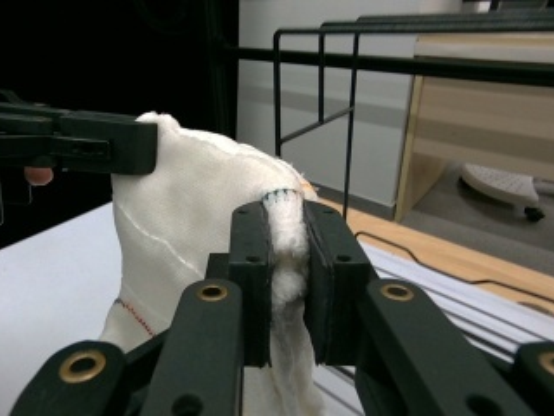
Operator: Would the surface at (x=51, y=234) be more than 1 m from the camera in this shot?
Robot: nope
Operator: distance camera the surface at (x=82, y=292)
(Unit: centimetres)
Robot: ~41.0 cm
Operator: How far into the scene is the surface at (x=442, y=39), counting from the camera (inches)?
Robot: ~48.6 in
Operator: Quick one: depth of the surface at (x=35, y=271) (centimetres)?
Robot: ~44.2 cm
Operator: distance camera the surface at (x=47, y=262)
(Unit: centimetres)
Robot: ~45.8 cm
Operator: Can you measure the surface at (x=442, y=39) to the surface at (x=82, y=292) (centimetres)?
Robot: ~128.0 cm
